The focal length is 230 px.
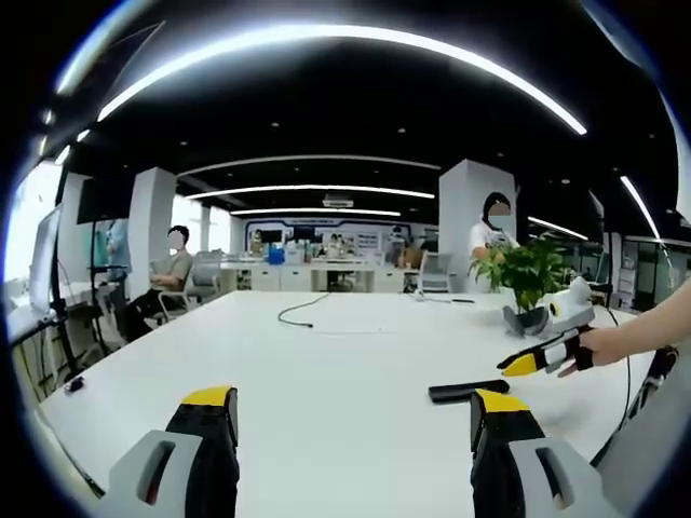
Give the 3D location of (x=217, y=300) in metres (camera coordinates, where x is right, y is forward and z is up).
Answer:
(-0.655, 0.923, -0.097)

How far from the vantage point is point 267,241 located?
5056 mm

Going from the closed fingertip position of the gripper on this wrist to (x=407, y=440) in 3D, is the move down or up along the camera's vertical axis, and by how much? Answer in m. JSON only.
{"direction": "down", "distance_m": 0.156}

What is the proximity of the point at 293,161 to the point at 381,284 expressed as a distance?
275.0 cm

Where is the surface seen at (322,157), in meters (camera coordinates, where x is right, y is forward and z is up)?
(-0.584, 3.357, 2.031)

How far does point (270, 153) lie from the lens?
314.3 cm

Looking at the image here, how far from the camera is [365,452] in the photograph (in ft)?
0.713

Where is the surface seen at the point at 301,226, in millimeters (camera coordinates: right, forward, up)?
(-1231, 4845, 1186)

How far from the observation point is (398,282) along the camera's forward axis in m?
2.849

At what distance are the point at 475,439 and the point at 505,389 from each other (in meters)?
0.339

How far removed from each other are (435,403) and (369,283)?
280.8cm

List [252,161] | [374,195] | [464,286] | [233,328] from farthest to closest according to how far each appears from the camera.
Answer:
[374,195]
[252,161]
[464,286]
[233,328]

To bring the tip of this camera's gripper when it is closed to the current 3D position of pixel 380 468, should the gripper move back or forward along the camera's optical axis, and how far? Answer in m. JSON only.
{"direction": "forward", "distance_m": 0.066}

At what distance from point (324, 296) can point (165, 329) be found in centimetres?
76.7

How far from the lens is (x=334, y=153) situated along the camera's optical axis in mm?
3276

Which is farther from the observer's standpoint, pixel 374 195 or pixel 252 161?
pixel 374 195

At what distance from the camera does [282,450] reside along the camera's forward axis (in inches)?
8.20

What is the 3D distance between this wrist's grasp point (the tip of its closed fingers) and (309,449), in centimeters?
19.0

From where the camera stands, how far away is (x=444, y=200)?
366.1cm

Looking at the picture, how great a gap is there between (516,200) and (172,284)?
4735 mm

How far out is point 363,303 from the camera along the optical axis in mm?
1003

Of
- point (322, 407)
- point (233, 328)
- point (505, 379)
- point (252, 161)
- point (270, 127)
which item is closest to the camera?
point (322, 407)

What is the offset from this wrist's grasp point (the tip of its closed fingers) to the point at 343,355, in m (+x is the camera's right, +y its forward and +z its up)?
(-0.028, 0.372, -0.120)

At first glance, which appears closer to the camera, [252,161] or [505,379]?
[505,379]

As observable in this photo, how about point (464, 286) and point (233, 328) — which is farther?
point (464, 286)

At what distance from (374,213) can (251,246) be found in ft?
9.385

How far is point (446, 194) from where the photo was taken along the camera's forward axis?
358.2 centimetres
